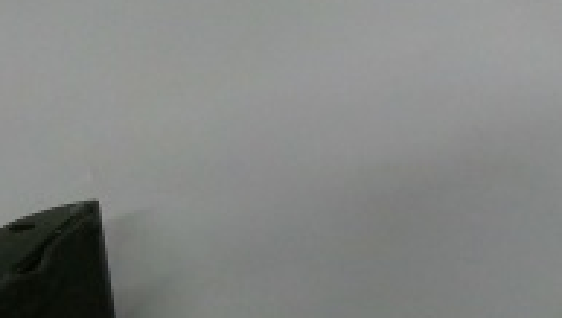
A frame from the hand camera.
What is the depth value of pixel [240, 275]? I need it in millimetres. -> 110 mm.
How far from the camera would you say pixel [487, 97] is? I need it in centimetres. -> 12.1 cm.
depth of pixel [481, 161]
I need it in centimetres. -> 11.5 cm.
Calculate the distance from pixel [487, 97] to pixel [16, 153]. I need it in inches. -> 3.6 in.
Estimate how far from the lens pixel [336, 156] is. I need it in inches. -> 4.7 in.
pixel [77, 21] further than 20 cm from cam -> No.
